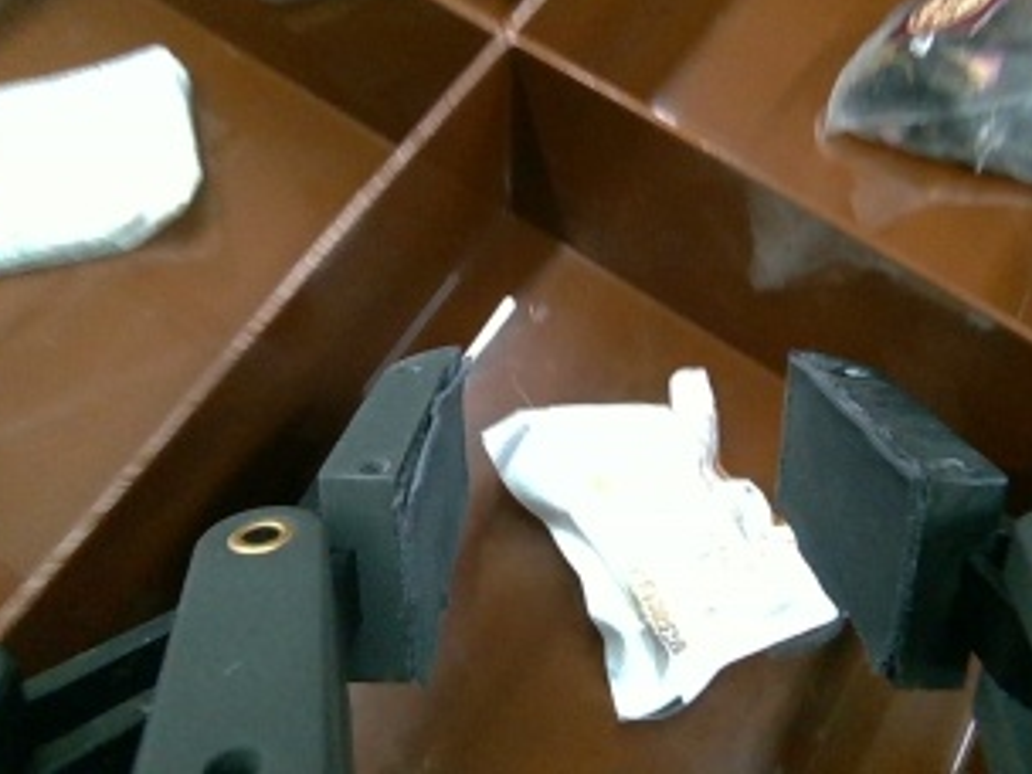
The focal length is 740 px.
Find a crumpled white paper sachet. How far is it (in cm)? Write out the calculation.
Position in the image: (656, 534)
Opposite edges: (584, 404), (727, 663)
Apparent size = sqrt((727 - 584)^2 + (663 - 404)^2) = 296 px
Actual size ≈ 4.5 cm
Distance from the camera = focal length * actual size / apparent size = 740 * 4.5 / 296 = 11.2 cm
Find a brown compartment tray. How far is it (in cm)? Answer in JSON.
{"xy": [351, 300], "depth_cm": 10.7}
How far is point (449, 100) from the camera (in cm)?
10.1
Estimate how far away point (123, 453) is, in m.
0.131
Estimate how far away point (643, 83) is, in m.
0.158
